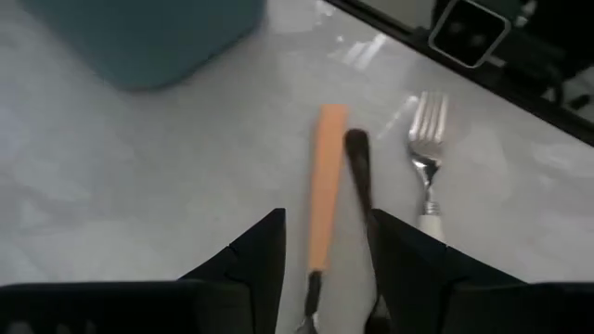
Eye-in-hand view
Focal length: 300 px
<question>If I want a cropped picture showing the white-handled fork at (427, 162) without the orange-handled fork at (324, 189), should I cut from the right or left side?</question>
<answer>left</answer>
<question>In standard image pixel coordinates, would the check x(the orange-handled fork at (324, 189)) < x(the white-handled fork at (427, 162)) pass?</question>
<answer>yes</answer>
